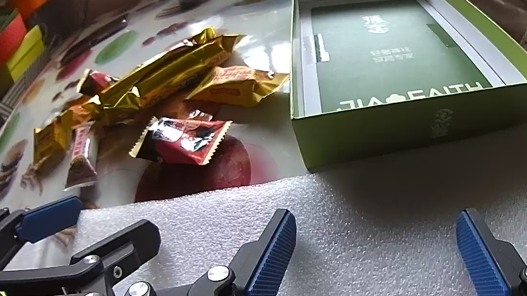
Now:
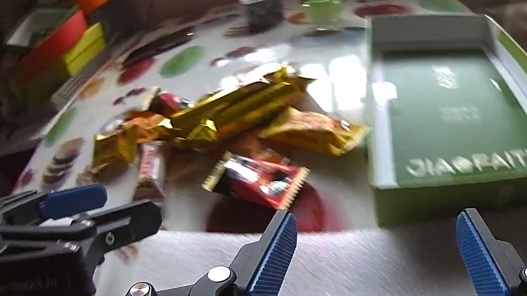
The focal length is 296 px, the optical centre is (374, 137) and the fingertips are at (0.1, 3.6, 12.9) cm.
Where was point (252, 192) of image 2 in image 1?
[176, 152]
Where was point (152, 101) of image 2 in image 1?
[83, 84]
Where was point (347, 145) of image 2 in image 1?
[272, 92]
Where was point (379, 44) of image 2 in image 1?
[307, 2]
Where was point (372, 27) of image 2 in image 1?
out of view
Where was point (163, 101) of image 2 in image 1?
[94, 82]
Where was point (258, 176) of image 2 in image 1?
[181, 133]
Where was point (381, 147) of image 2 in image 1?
[307, 89]
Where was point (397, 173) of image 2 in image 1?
[323, 111]
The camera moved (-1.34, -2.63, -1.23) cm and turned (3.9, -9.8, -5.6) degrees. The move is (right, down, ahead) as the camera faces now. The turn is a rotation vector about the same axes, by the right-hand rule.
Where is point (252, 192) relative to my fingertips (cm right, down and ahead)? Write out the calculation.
Same point in image 1: (176, 152)
Lens distortion: too large to triangulate
Depth ≈ 17.4 cm
Right of the camera ≈ -7.7 cm
Down from the camera ≈ 3.5 cm
From the fingertips = (right, down, depth) − fingertips = (-7.7, 3.5, 17.4) − (0.1, 3.6, 12.9) = (-7.8, -0.1, 4.5) cm
Is that point where the fingertips would close? no
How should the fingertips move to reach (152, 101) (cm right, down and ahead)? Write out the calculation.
Same point in image 1: (83, 84)
Lens distortion: too large to triangulate
Depth ≈ 22.9 cm
Right of the camera ≈ -21.7 cm
Down from the camera ≈ -3.5 cm
From the fingertips = (right, down, depth) − fingertips = (-21.7, -3.5, 22.9) − (0.1, 3.6, 12.9) = (-21.8, -7.1, 10.0) cm
Is that point where the fingertips would close? no
